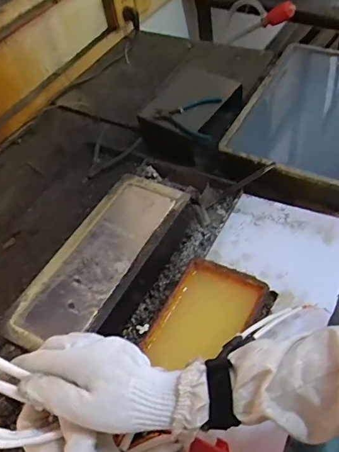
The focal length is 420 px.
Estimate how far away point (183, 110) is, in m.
0.92
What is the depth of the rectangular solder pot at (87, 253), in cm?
71.5
